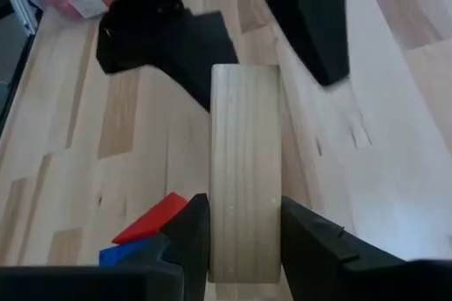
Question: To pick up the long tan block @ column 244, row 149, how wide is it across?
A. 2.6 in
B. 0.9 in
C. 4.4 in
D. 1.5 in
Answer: B

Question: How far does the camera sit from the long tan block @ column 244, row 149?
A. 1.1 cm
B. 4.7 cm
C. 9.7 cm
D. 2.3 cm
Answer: C

